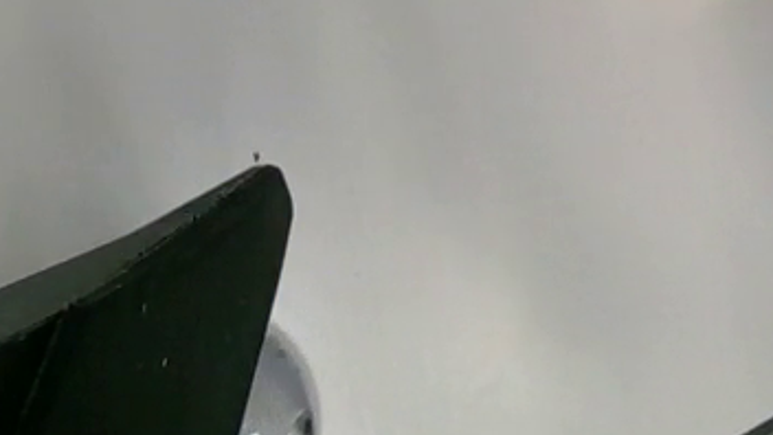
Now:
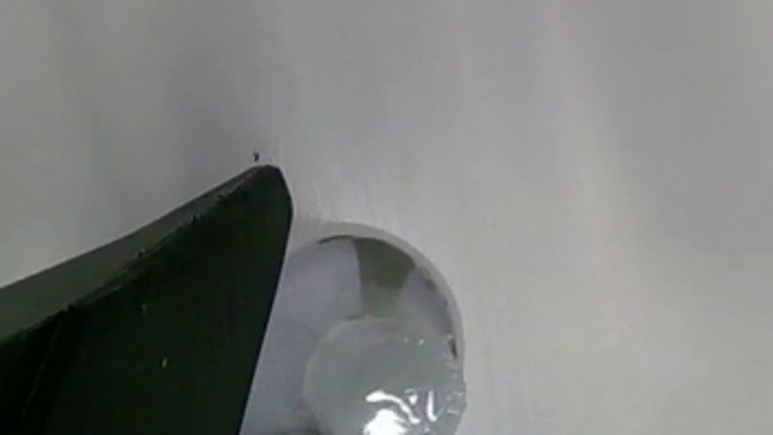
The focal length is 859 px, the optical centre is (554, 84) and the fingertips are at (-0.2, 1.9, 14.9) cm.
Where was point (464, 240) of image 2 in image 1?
[324, 293]
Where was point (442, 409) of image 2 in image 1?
out of view
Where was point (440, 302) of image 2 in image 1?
[292, 370]
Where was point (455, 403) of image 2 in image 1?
out of view
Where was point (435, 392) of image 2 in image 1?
out of view
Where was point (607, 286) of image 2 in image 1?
[477, 325]
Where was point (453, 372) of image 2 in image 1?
out of view
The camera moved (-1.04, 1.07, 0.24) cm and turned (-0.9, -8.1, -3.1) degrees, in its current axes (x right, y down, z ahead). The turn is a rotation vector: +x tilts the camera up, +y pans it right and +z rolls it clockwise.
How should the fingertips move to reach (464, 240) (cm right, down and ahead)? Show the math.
Same point in image 1: (324, 293)
Lens distortion: small
Without the rotation = (324, 293) rotated by (0.9, 8.1, 3.1) degrees = (441, 264)
Parallax in y = 264 − 240 = 24 px
Pixels from centre = 264 − 84 = 180 px
Depth = (focal length × move down − pixels from centre × move ahead) / parallax = (859 × 1.07 − 180 × 0.24) / 24 = (919.13 − 43.2) / 24 = 875.93 / 24 = 36.5 cm
Right of the camera = (x − centre x) × depth / focal length = (464 − 554) × 36.5 / 859 = -3.8 cm
Down from the camera = (y − centre y) × depth / focal length = (240 − 84) × 36.5 / 859 = 6.6 cm
From the fingertips = (right, down, depth) − fingertips = (-3.8, 6.6, 36.5) − (-0.2, 1.9, 14.9) = (-3.6, 4.7, 21.6) cm
Between the fingers? no
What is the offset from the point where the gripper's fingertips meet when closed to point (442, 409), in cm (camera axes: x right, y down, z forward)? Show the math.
Same point in image 1: out of view, so can't triangulate
Depth by eye ≈ 18.8 cm
Right of the camera = (x − centre x) × depth / focal length = (442 − 554) × 18.8 / 859 = -2.5 cm
Down from the camera = (y − centre y) × depth / focal length = (409 − 84) × 18.8 / 859 = 7.1 cm
From the fingertips = (right, down, depth) − fingertips = (-2.5, 7.1, 18.8) − (-0.2, 1.9, 14.9) = (-2.3, 5.2, 3.9) cm
Between the fingers? no
